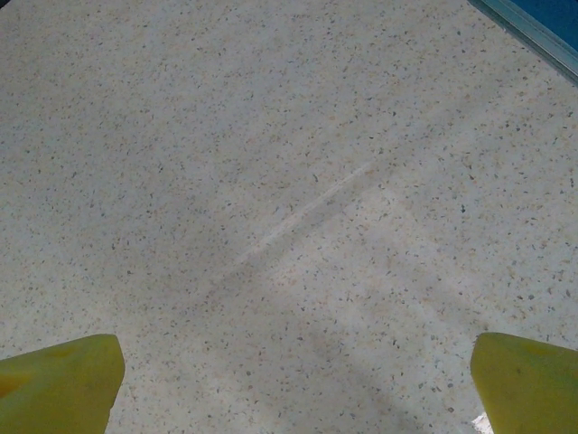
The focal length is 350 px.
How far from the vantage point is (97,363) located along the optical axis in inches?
3.25

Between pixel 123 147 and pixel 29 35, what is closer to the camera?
pixel 123 147

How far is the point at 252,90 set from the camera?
13.33 inches

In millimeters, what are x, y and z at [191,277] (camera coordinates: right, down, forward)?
(-87, 50, 311)

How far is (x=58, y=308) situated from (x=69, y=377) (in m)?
0.320

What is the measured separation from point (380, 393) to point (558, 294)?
0.143 metres

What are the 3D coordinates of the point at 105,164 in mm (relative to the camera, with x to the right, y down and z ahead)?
(-189, -58, 360)

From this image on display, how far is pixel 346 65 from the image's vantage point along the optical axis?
322 mm

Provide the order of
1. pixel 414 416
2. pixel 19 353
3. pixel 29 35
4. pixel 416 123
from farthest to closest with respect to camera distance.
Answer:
1. pixel 29 35
2. pixel 19 353
3. pixel 416 123
4. pixel 414 416

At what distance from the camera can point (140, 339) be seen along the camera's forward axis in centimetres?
30.8

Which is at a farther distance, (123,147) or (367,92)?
(123,147)

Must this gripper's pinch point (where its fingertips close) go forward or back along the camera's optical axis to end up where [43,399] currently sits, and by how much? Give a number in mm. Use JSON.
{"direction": "back", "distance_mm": 27}

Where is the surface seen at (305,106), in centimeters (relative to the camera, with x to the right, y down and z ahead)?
(1.4, -10.4, 32.2)

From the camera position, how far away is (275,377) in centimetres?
27.6

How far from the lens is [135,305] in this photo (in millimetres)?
317

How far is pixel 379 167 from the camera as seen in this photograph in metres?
0.294

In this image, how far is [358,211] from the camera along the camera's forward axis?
0.290 metres

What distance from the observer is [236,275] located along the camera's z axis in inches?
11.87

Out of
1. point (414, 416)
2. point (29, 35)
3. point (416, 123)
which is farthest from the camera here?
point (29, 35)

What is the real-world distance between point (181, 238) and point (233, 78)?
16.4 centimetres

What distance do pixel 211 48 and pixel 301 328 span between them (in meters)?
0.289

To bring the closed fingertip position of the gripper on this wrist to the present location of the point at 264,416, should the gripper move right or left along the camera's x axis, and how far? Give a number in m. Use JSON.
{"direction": "left", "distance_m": 0.022}

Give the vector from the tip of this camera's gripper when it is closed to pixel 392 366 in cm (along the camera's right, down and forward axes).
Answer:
(7.4, 7.3, 16.5)

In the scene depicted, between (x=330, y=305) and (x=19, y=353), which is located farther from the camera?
(x=19, y=353)

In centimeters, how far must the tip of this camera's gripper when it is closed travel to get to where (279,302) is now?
19.8

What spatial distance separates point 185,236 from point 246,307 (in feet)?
0.284

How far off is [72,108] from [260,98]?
21.8 cm
